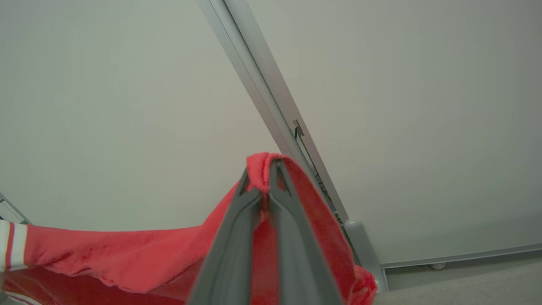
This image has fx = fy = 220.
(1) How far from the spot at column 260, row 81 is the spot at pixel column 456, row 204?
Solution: 44.0cm
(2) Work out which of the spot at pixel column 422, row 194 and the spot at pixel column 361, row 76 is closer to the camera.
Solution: the spot at pixel column 361, row 76
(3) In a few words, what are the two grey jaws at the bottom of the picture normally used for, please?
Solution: Gripping and holding things
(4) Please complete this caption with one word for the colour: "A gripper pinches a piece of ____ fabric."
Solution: Red
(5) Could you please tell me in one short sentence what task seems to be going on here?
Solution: A gripper is holding up a piece of cloth, perhaps to move, hang or fold it.
